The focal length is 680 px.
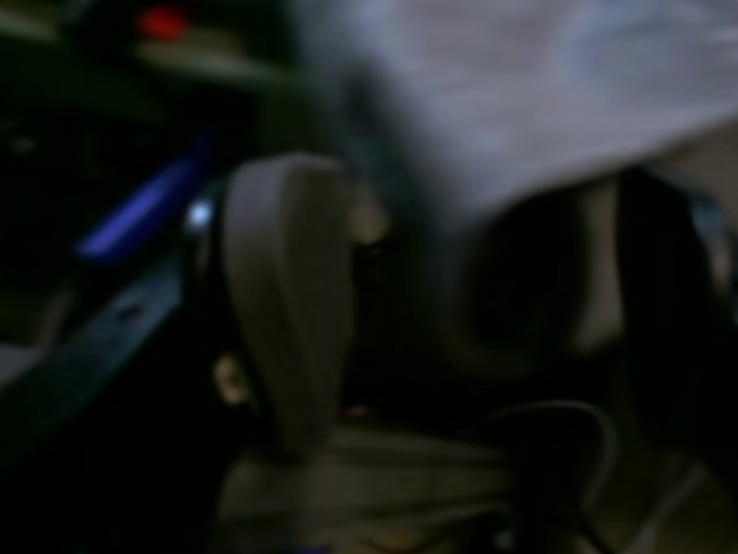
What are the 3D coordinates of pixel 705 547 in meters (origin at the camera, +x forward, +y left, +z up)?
(0.724, -0.384, -0.309)

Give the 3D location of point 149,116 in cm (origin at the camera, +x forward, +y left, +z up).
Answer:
(25.8, 7.7, 5.8)

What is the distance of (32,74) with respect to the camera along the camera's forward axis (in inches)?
10.97

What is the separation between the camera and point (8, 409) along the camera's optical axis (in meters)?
0.072

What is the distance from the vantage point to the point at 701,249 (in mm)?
79

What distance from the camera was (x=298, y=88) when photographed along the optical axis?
0.203 m

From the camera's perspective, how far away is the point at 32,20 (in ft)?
0.837

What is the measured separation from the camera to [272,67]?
0.682 feet

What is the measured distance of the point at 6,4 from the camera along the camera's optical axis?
0.263 metres

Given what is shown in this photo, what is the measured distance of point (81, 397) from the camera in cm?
7.2

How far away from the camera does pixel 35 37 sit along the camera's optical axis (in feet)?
0.830
